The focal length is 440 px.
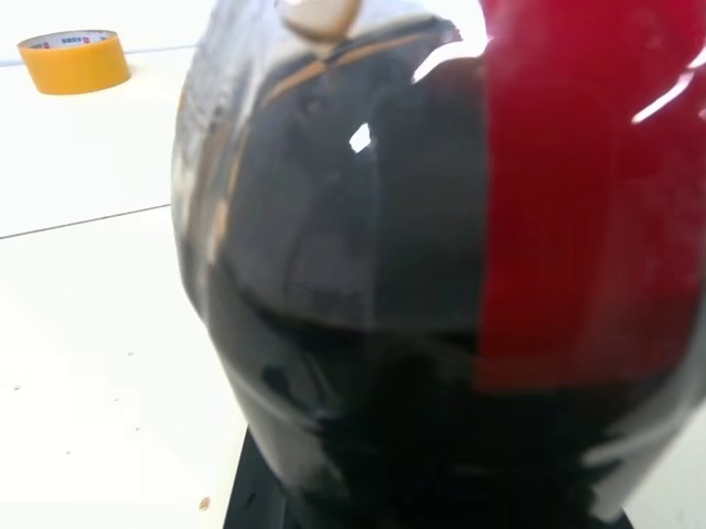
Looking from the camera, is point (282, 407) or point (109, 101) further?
point (109, 101)

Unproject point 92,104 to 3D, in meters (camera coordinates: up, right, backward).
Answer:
(0.145, -0.228, -0.376)

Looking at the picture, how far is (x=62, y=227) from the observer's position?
22.7cm

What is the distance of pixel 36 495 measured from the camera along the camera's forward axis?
0.123m

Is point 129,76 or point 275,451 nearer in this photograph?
point 275,451

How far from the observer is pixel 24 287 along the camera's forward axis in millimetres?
190

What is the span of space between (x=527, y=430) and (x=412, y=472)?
30mm

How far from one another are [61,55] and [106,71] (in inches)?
1.42

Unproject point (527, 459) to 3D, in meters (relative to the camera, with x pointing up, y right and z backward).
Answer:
(-0.038, 0.035, -0.087)

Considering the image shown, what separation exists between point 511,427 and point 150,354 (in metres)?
0.130

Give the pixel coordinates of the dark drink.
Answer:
[331, 375]

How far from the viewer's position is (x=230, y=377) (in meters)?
0.171

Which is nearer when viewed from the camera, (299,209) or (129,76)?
(299,209)

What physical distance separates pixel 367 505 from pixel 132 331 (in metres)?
0.128

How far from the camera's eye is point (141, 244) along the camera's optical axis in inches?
8.46

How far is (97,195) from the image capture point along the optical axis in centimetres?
25.0

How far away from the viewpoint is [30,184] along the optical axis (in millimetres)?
260

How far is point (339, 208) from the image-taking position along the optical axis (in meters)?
0.125
